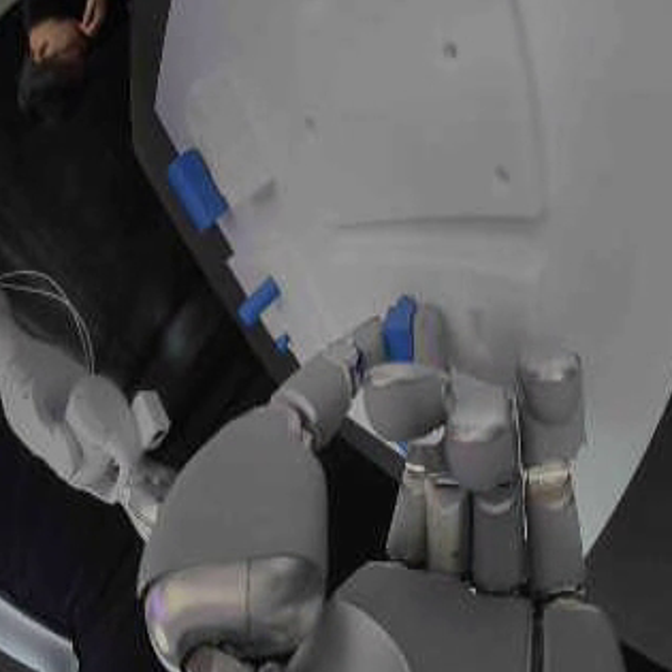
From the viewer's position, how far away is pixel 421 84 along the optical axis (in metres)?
0.077

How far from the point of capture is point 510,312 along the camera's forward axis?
0.094 meters

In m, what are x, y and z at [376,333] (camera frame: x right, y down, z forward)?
(0.018, -0.001, 0.128)

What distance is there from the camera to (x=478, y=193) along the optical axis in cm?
8.2

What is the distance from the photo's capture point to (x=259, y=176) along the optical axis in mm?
182

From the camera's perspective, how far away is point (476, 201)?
3.30 inches

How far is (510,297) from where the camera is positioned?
0.091 metres

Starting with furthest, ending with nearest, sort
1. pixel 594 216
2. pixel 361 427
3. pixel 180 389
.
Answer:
pixel 180 389 > pixel 361 427 > pixel 594 216

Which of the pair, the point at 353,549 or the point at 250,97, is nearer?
the point at 250,97

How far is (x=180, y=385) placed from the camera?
1.153 meters

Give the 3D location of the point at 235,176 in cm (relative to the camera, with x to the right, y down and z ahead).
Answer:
(-7.8, -9.9, 21.0)

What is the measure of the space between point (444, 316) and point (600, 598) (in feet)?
0.901

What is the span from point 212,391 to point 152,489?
1.075 meters

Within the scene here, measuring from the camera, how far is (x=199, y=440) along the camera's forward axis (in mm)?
1258

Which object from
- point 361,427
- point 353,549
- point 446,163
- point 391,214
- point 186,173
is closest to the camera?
point 446,163

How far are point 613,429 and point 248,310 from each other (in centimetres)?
24.7

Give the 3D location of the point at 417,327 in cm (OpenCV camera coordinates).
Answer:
(3.4, -0.3, 12.1)

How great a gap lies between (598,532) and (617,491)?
5.4 cm

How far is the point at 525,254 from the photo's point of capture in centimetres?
8.6

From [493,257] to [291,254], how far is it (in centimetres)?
15.6

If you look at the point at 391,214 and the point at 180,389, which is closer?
the point at 391,214
